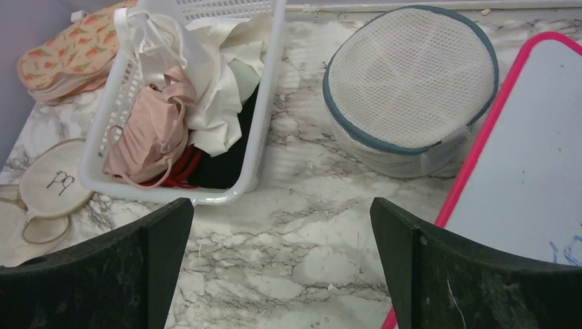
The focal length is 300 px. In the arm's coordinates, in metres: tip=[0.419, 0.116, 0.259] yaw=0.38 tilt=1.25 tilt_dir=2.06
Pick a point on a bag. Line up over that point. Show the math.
Bag: at (148, 160)
Spot straight below the gripper: (346, 247)
Gap right in the picture ~ -0.224 m
Gap up in the picture ~ 0.102 m
Picture right, in the arm's axes = (cos(yaw), sin(yaw)) = (cos(0.38), sin(0.38)) = (0.929, 0.371)
Picture up, in the arm's axes = (-sin(yaw), cos(yaw)) = (-0.371, 0.929)
Move = gap right * picture right + gap up * picture up = -0.224 * (0.929, 0.371) + 0.102 * (-0.371, 0.929) = (-0.246, 0.012) m
Goal = tip + move = (0.419, 0.116) + (-0.246, 0.012) = (0.173, 0.128) m
Length of the move = sqrt((-0.246)**2 + 0.012**2) = 0.246 m
Already lined up (within 0.02 m)? 0.246 >= 0.02, so no
